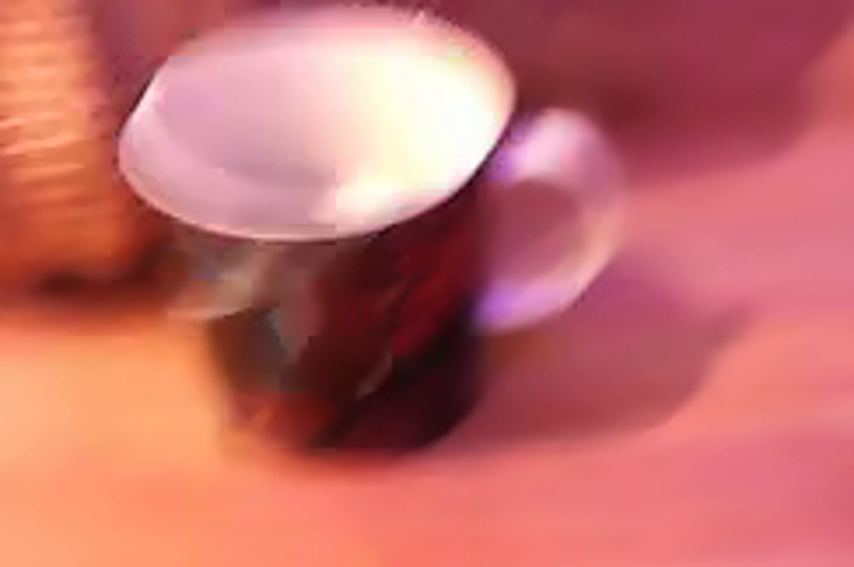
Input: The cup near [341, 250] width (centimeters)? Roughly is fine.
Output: 10 cm, roughly.
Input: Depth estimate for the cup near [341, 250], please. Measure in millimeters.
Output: 344 mm, roughly.
